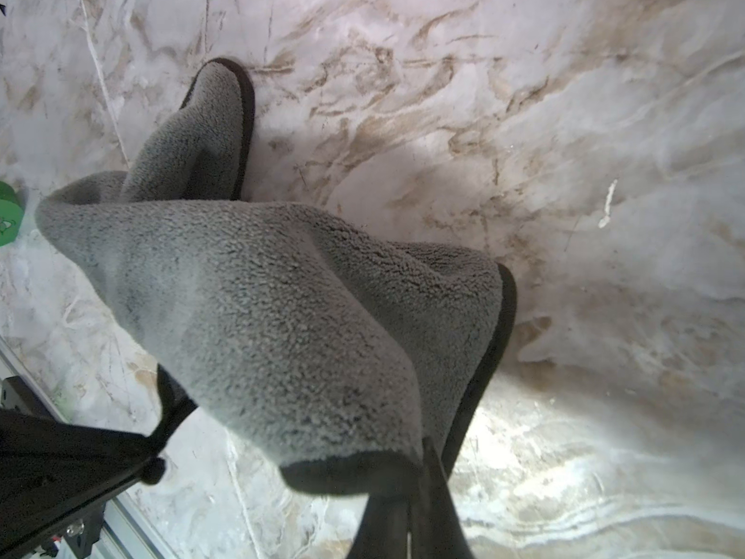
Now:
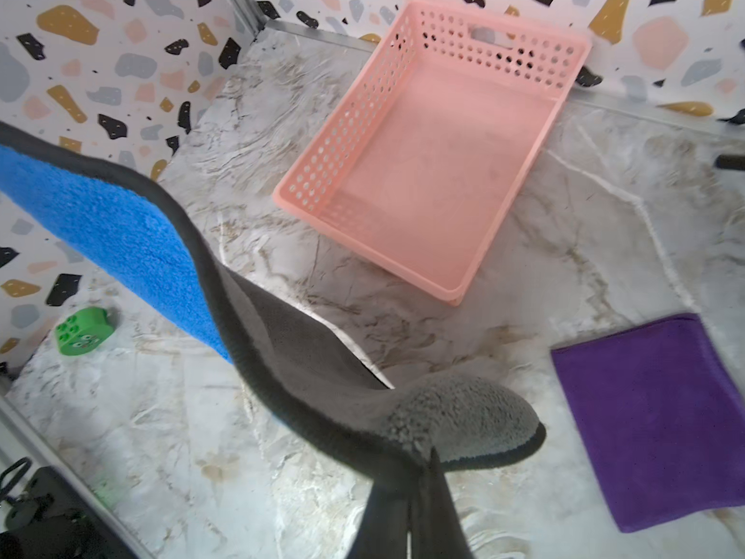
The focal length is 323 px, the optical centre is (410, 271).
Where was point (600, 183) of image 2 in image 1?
out of view
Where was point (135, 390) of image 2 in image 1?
[58, 280]
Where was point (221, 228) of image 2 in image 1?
[83, 7]
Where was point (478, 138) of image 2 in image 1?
out of view
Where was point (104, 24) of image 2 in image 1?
out of view
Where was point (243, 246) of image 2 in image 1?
[112, 23]
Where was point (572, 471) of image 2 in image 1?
out of view
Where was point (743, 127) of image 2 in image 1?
out of view
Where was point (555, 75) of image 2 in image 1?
out of view
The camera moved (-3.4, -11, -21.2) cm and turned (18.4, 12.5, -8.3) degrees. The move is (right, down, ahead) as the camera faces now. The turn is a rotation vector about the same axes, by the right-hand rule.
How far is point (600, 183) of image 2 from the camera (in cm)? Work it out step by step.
Same point in image 1: out of view, so can't triangulate
Estimated depth ≈ 40.4 cm
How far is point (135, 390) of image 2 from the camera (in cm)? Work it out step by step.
Same point in image 1: (58, 280)
Lens distortion: small
Without the rotation = (58, 280) rotated by (-18.4, -12.5, 8.3) degrees = (-177, 331)
Disparity in x = -177 − 135 = -312 px
Pixels from centre = -177 − 410 = -587 px
Depth = (focal length × move right − pixels from centre × move ahead) / disparity = (323 × (-3.4) − (-587) × (-21.2)) / (-312) = (-1098.2 − 12444.4) / (-312) = -13542.6 / (-312) = 43.4 cm
